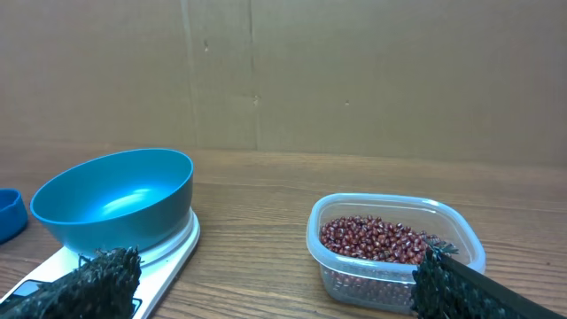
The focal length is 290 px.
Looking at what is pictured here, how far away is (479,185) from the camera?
19.31 inches

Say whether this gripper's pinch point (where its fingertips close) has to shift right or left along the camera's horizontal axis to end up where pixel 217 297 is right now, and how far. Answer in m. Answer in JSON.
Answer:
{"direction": "left", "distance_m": 0.067}

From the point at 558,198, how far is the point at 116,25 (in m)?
0.88

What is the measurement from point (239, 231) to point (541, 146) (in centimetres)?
58.5

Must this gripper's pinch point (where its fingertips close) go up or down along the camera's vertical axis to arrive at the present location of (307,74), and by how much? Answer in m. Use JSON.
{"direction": "up", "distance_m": 0.201}

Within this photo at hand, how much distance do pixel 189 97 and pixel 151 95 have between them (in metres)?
0.09

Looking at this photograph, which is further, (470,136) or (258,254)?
(470,136)

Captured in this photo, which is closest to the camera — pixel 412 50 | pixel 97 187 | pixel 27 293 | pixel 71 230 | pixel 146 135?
pixel 71 230

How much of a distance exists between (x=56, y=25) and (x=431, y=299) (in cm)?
84.4

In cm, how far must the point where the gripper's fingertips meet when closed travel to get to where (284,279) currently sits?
24.9

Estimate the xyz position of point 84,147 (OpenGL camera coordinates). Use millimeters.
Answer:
(-487, 26, -707)

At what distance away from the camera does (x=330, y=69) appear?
561 millimetres

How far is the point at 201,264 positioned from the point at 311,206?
186 millimetres

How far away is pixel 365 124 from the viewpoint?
59.0 centimetres

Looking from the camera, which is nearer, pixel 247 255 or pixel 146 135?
pixel 247 255

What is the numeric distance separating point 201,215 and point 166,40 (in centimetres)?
39.2

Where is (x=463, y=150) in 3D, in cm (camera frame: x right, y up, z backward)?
(36.6, 1.6, -57.2)

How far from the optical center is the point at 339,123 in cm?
59.9

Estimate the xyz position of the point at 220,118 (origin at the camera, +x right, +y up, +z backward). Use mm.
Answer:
(-137, 89, -646)

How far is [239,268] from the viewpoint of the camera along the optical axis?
0.34 m

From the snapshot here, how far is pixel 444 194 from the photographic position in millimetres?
470

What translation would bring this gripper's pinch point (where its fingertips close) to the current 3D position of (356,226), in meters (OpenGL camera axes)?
(0.085, -0.042, -0.229)

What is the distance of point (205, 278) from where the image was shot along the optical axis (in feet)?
1.07

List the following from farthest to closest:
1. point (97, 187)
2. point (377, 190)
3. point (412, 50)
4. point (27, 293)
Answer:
point (412, 50) > point (377, 190) > point (97, 187) > point (27, 293)

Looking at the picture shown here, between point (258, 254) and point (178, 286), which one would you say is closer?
point (178, 286)

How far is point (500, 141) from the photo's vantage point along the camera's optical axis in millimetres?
552

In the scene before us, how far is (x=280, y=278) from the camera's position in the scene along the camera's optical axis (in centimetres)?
32.4
